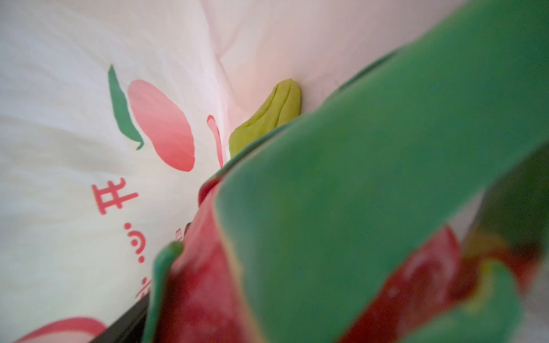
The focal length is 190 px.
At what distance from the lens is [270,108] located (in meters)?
0.175

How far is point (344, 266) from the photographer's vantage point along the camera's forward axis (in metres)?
0.079

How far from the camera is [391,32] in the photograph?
0.106m

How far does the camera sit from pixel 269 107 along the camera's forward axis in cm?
17.6

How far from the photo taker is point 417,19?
97mm

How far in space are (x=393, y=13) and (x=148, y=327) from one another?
166 millimetres

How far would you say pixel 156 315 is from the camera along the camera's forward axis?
61 millimetres

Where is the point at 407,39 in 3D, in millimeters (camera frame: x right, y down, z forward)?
(67, -63, 101)

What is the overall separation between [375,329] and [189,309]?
64 mm

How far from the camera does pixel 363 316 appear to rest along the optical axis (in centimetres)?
7.5

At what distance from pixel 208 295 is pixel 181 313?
1.6cm

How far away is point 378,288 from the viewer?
78 millimetres

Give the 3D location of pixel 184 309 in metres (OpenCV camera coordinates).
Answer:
(-0.033, 0.046, 0.065)

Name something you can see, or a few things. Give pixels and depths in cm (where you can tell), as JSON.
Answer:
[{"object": "dragon fruit", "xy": [342, 193]}, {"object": "yellow-green fruit", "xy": [267, 119], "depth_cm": 17.6}]
